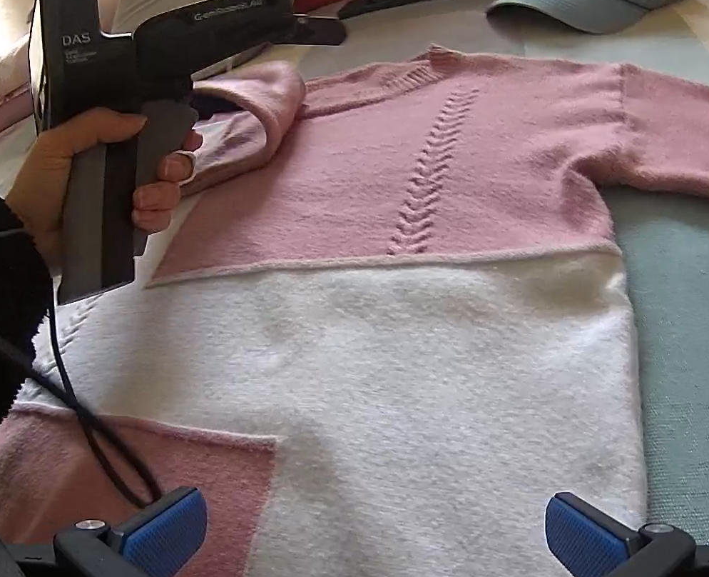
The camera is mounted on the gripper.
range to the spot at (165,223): 0.29 metres
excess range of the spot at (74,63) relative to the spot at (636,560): 0.16 metres
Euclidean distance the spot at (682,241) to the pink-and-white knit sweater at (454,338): 0.12 metres
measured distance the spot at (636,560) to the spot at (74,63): 0.29 metres
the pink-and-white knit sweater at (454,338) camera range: 0.22 metres
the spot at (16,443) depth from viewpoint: 0.27 metres
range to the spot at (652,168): 0.25 metres
